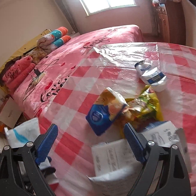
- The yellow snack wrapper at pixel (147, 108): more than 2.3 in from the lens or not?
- Yes
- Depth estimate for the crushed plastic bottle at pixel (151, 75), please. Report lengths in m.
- Approx. 0.174 m
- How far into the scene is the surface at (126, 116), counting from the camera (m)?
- Approx. 0.138 m
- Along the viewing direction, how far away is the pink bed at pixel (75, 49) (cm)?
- Approx. 87.3 cm
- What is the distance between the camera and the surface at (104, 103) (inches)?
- Approx. 6.3 in
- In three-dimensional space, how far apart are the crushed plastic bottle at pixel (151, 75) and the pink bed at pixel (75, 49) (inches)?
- Approx. 35.6 in
